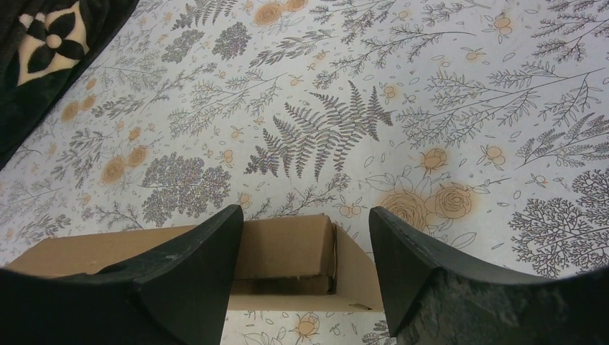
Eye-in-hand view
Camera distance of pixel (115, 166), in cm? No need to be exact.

41cm.

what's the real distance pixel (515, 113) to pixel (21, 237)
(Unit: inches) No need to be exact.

24in.

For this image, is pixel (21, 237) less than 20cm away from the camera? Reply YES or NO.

NO.

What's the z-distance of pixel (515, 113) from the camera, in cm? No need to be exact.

25cm.

